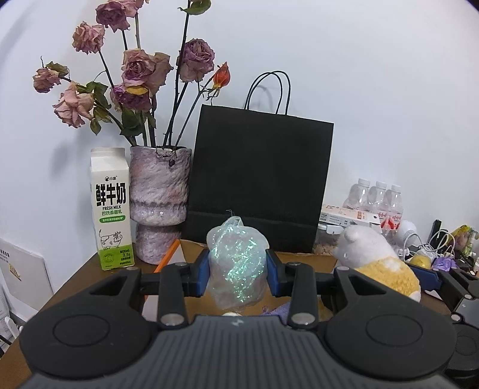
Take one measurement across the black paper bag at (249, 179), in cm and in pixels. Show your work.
True size: about 25.3 cm
Endpoints: (191, 169), (324, 193)
Size in pixels = sqrt((324 - 191)^2 + (193 - 169)^2) = 135 px
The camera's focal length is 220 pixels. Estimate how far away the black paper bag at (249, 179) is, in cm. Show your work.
Depth = focal length * true size / size in pixels = 220 * 25.3 / 135 = 41.2 cm
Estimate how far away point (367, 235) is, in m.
0.195
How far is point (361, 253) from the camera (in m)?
0.183
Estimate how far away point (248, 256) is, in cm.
13.2
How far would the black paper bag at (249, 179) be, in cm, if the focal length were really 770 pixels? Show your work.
Depth = focal length * true size / size in pixels = 770 * 25.3 / 135 = 144.3 cm
